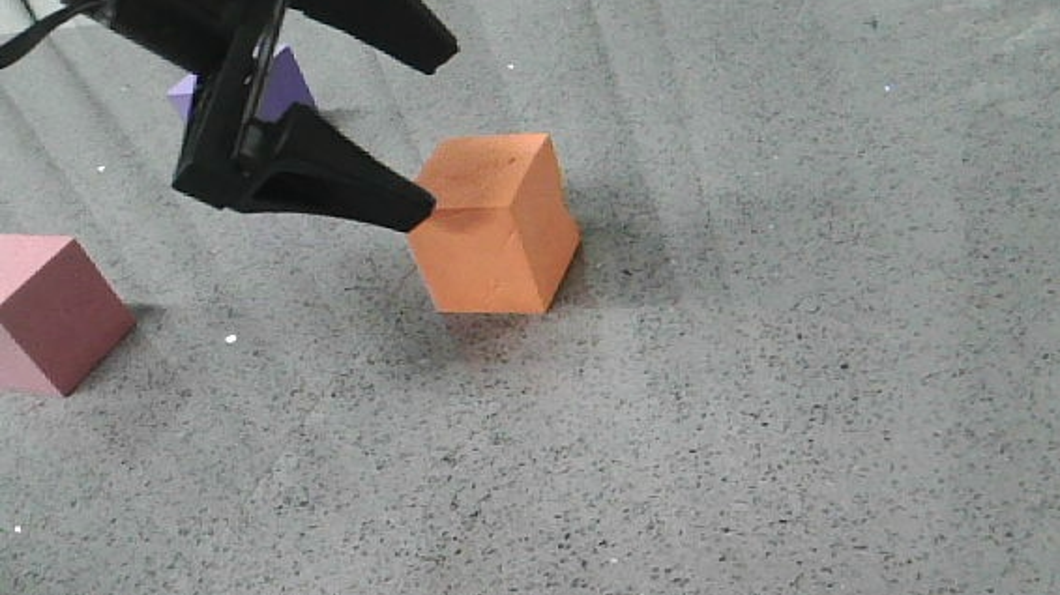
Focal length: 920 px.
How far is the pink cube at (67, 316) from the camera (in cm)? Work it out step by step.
Physical size: about 8.1 cm
Edges: (67, 236), (67, 393)
Size in pixels = 393 - 236 = 157 px
Depth = focal length * physical size / size in pixels = 920 * 8.1 / 157 = 47.5 cm
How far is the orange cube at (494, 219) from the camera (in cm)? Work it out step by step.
Physical size: about 8.2 cm
Edges: (494, 137), (494, 311)
Size in pixels = 311 - 137 = 174 px
Depth = focal length * physical size / size in pixels = 920 * 8.2 / 174 = 43.4 cm
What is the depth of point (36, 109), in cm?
78.8
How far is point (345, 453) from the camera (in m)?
0.408
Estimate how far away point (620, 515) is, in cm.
35.0
